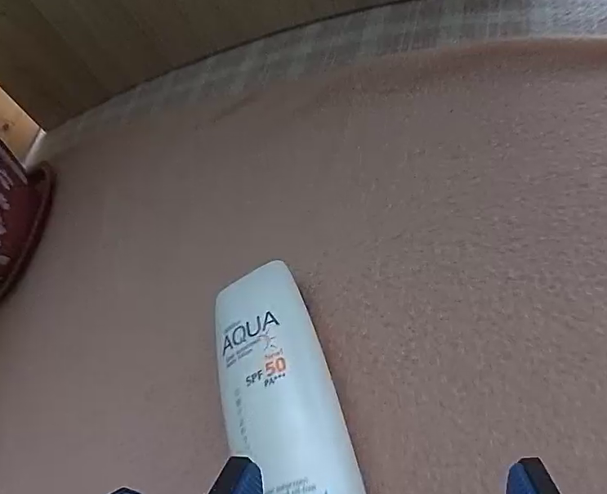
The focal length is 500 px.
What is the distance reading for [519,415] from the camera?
0.14m

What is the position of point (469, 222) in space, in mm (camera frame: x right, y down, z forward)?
(60, -10, 179)

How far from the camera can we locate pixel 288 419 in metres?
0.16

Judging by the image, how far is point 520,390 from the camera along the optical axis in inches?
5.59

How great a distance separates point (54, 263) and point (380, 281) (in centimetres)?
28.9

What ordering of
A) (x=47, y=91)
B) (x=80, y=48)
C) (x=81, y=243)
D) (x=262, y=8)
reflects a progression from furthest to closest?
(x=47, y=91) → (x=80, y=48) → (x=81, y=243) → (x=262, y=8)

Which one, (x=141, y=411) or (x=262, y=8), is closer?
(x=141, y=411)

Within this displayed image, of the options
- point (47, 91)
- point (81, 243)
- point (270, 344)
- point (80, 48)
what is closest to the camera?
point (270, 344)

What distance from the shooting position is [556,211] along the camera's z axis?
0.528 feet

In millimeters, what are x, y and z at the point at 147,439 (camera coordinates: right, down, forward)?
(-79, 90, 227)

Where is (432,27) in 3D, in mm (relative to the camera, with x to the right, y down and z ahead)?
(63, -119, 245)

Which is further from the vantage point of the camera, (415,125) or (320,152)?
(320,152)

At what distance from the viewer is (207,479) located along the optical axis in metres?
0.20

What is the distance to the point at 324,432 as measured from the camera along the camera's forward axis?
5.96 inches

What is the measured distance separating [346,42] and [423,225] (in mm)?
144

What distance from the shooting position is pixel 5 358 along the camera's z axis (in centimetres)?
36.6

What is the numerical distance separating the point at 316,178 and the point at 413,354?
0.10 meters

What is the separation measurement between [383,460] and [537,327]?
2.69 inches

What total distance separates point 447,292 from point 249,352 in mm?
74

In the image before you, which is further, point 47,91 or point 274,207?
point 47,91

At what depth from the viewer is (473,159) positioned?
0.19m

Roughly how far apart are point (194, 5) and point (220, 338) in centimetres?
24.8

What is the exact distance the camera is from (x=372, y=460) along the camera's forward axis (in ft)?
0.52
